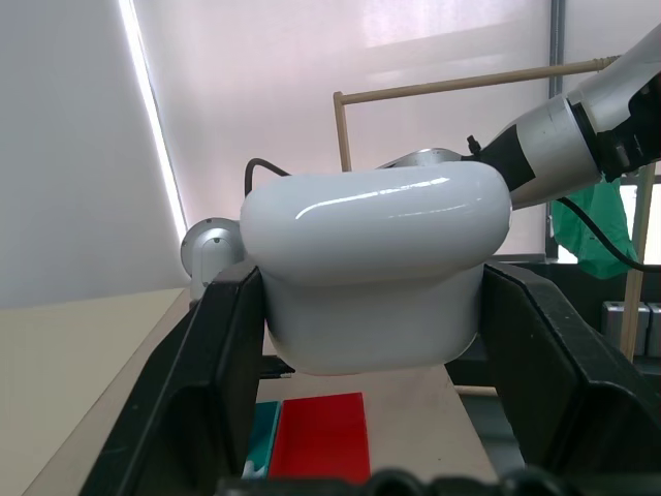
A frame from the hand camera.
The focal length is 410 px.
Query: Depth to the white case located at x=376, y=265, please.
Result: 7.8 cm
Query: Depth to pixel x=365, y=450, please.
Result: 31.2 cm
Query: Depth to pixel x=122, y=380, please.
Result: 46.6 cm
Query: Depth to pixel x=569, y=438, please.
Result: 6.2 cm
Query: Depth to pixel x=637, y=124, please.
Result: 24.3 cm
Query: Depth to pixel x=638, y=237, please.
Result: 86.9 cm
